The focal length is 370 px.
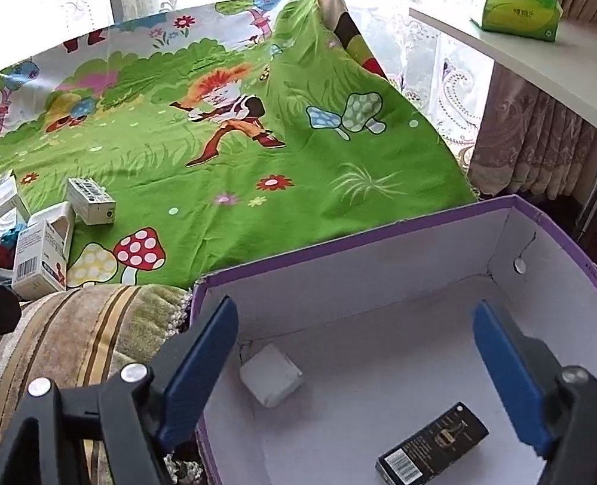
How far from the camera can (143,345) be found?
0.671 feet

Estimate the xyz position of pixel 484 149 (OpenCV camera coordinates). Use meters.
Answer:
(0.530, -0.261, 0.934)

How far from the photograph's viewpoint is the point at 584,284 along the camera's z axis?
9.51 inches

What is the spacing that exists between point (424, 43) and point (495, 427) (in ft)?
2.37

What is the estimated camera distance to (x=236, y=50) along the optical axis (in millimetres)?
583

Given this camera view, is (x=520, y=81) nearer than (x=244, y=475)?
No

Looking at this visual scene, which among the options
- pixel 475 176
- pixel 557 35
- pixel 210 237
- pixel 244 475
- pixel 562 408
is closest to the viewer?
pixel 562 408

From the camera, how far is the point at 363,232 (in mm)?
290

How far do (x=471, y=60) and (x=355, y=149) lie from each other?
71.2cm

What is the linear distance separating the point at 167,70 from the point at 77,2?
0.33 m

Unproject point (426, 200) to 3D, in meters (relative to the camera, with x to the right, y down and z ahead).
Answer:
(0.118, -0.038, 0.324)

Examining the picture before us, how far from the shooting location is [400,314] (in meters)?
0.35

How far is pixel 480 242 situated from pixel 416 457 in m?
0.22

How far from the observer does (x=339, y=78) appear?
42.0 centimetres

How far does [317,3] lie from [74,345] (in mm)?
514

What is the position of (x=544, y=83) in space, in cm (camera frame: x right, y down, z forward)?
(26.8, -17.2, 31.2)

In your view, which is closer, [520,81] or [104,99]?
[104,99]

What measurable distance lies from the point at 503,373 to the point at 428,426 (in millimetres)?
198

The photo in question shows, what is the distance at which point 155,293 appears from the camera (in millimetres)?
256

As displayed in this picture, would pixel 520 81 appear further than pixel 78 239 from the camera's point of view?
Yes

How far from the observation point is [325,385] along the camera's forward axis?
0.32m

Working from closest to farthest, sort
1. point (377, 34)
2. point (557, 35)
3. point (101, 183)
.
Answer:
1. point (101, 183)
2. point (557, 35)
3. point (377, 34)

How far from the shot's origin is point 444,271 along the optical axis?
354mm
